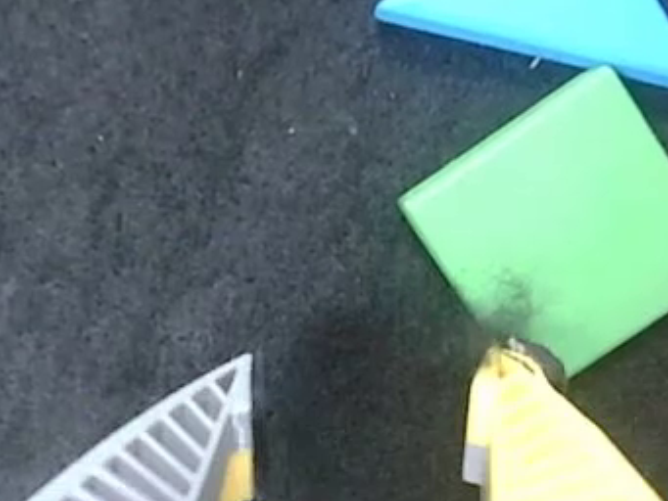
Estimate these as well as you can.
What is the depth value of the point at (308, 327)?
134mm

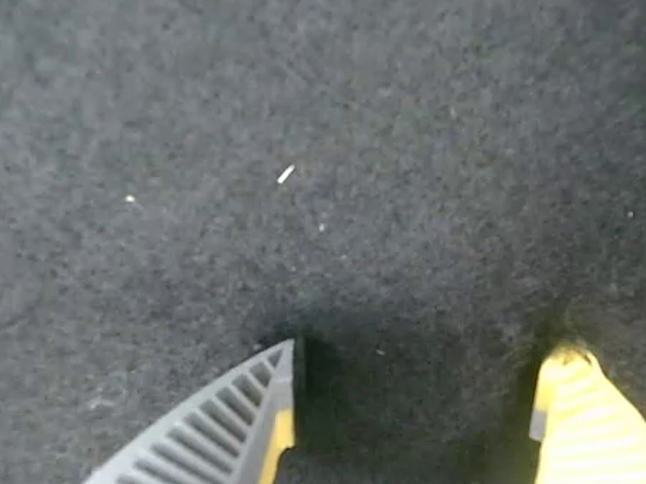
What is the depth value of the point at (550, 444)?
92mm

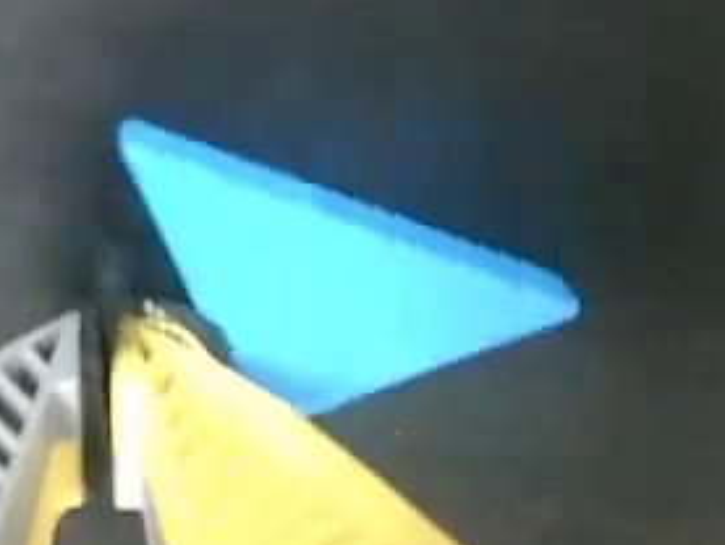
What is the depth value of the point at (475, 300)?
122mm

